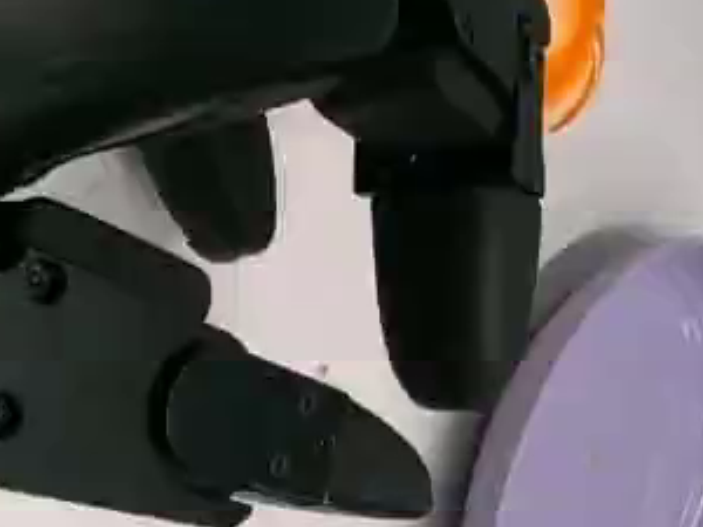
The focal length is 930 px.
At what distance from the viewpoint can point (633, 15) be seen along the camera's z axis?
0.986 feet

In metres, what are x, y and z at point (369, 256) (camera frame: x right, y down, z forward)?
(0.005, -0.002, 0.236)

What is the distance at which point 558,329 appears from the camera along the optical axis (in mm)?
272

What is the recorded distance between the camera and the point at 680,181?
1.121 feet

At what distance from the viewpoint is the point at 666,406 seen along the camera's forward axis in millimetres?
354

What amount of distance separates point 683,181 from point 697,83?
37 mm

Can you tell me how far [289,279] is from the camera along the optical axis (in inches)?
8.61

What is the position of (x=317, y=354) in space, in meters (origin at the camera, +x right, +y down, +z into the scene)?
(-0.008, 0.023, 0.229)

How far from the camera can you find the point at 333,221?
225 mm

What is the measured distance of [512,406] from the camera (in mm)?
264

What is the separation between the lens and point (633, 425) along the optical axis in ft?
1.115

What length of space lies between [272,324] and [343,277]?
23mm

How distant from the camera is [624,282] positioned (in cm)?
30.7

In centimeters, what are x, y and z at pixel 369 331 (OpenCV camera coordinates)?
(0.5, 1.8, 24.1)
